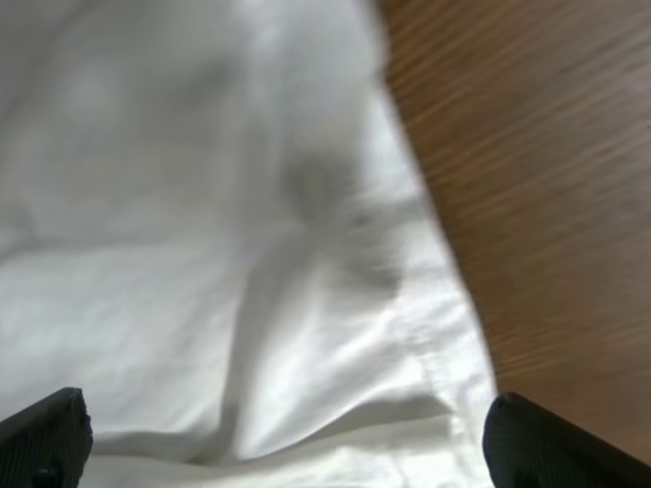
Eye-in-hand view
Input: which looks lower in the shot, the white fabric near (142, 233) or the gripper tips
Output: the gripper tips
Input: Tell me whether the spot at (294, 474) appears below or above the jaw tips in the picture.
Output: below
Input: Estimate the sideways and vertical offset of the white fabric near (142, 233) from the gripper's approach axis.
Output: 4.3 centimeters left; 2.0 centimeters up
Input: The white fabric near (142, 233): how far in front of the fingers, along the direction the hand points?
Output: 5.0 centimeters
